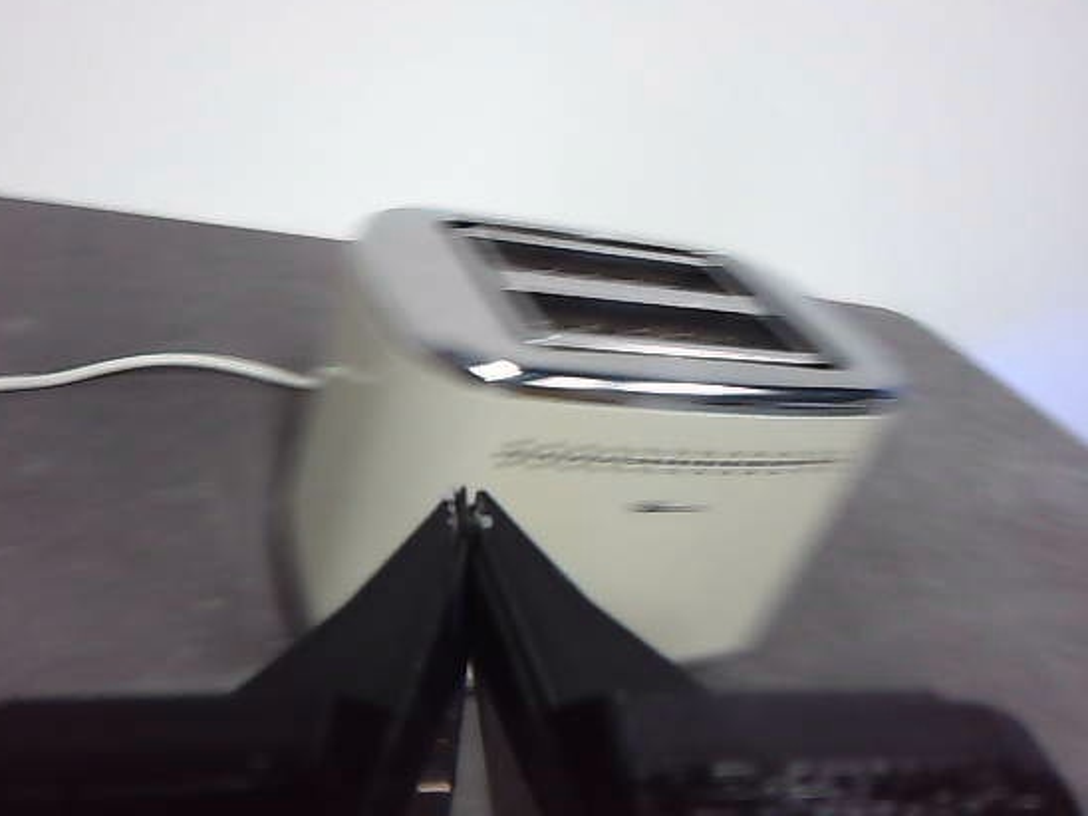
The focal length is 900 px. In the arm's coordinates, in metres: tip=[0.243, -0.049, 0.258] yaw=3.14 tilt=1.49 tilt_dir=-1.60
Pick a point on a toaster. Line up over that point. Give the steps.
Toaster: at (612, 439)
Spot straight below the gripper: below the picture
Gap right in the picture ≈ 0.078 m
Gap up in the picture ≈ 0.178 m
Picture right, in the arm's axes = (cos(yaw), sin(yaw)) = (cos(3.14), sin(3.14)) = (-1.000, 0.002)
Picture up, in the arm's axes = (-sin(yaw), cos(yaw)) = (-0.002, -1.000)
Move = gap right * picture right + gap up * picture up = 0.078 * (-1.000, 0.002) + 0.178 * (-0.002, -1.000) = (-0.078, -0.178) m
Target = tip + move = (0.243, -0.049) + (-0.078, -0.178) = (0.165, -0.227) m
Distance to move = sqrt((-0.078)^2 + (-0.178)^2) = 0.194 m
Lined up already (within 0.02 m)? 0.194 >= 0.02, so no
